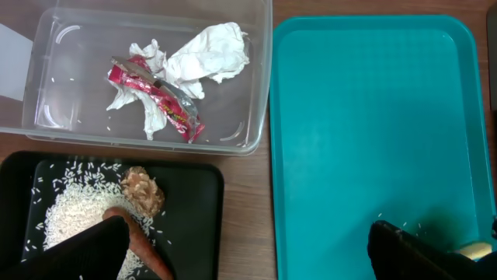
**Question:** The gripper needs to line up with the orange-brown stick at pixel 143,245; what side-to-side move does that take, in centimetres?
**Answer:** left 13.3 cm

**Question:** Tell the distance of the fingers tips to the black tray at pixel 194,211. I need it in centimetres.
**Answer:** 26.4 cm

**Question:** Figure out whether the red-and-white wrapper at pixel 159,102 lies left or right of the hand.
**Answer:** left

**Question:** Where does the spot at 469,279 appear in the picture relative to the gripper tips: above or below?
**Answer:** below

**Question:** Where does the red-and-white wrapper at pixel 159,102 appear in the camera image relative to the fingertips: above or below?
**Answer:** above

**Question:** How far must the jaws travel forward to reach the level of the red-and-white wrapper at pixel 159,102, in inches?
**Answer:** 9.7 in

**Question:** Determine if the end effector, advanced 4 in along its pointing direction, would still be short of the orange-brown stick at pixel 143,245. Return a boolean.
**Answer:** true

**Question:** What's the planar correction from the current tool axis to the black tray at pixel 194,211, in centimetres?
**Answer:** left 7.4 cm, down 16.3 cm

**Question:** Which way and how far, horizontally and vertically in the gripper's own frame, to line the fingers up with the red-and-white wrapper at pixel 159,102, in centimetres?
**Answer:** left 11.7 cm, down 2.7 cm

